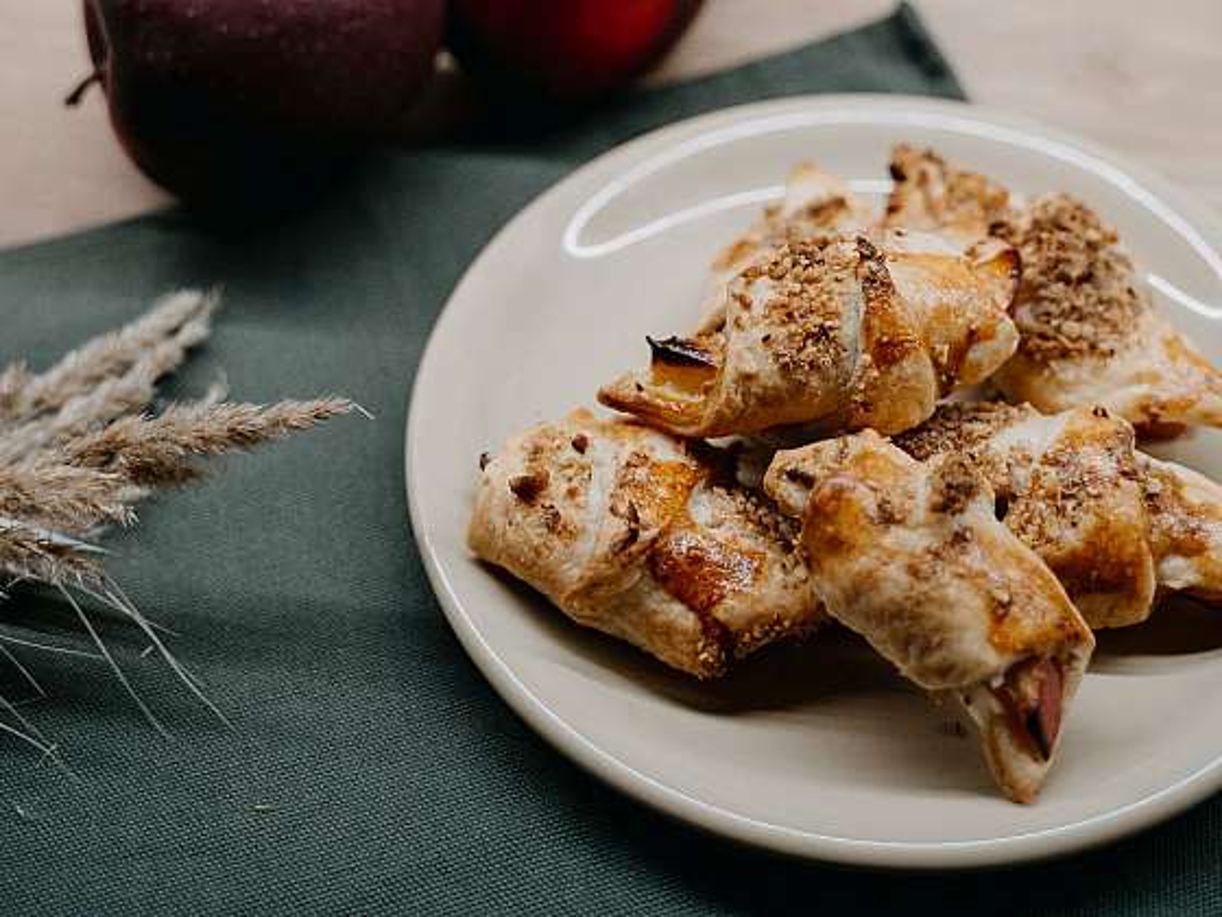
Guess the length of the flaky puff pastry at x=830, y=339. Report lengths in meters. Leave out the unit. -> 0.095
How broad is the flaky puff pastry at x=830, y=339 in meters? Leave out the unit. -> 0.043
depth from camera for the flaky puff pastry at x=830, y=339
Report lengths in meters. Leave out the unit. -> 0.469
